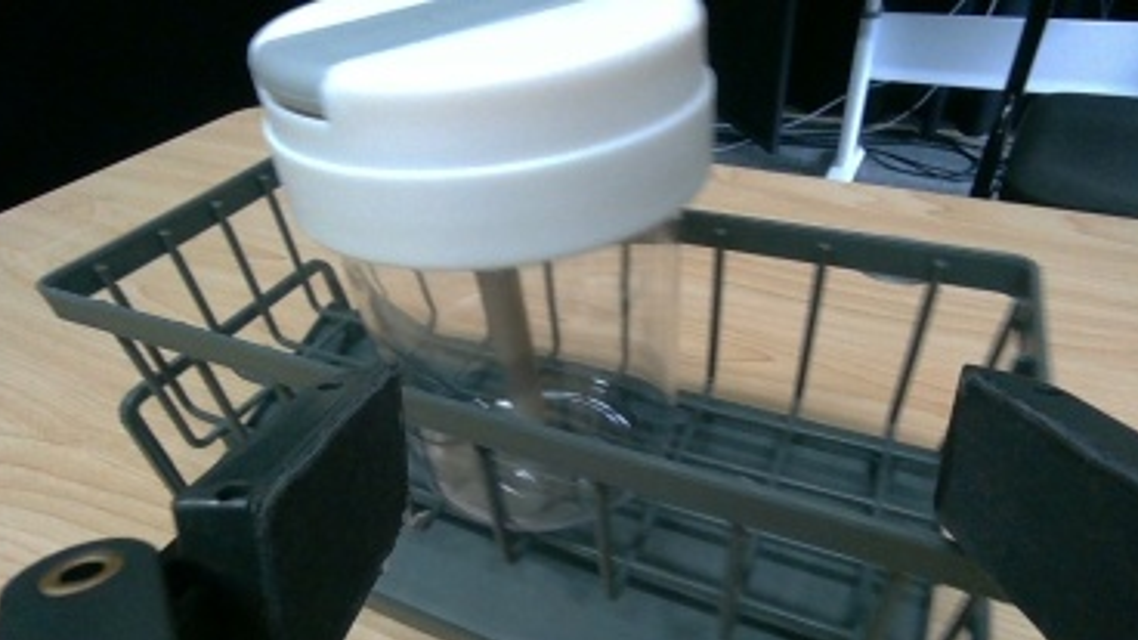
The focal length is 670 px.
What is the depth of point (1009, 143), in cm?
87.5
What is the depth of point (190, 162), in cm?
50.1
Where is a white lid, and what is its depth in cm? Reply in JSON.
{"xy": [490, 146], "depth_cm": 9.8}
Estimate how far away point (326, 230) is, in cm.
11.3
